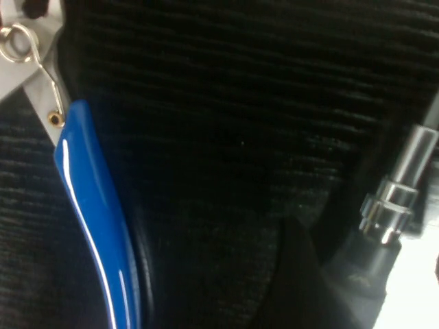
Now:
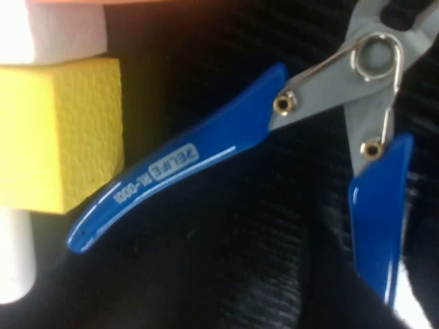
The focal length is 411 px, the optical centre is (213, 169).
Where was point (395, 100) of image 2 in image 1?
[63, 75]
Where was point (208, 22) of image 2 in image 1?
out of view
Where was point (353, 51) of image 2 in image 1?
[6, 42]
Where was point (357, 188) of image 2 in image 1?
[59, 153]
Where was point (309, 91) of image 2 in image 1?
out of view
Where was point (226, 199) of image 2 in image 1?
out of view
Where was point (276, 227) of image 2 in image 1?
[24, 206]
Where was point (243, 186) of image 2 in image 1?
out of view
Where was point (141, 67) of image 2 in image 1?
out of view
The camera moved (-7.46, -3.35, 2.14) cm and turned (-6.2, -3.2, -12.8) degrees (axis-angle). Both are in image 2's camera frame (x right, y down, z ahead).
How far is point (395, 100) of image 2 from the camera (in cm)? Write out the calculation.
In image 1: (63, 75)
Lens distortion: small
Corrected for the turn = (63, 75) rotated by (6.2, 3.2, 12.8) degrees = (113, 0)
Shift in x = 113 - 395 = -282 px
Pixels from centre = 113 - 213 = -100 px
Depth = (focal length * move right - pixels from centre * move ahead) / shift = (411 * (-7.46) - (-100) * 2.14) / (-282) = (-3066.06 - (-214)) / (-282) = -2852.06 / (-282) = 10.1 cm
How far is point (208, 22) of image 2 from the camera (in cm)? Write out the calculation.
In image 1: out of view, so can't triangulate
Depth by eye ≈ 10.5 cm
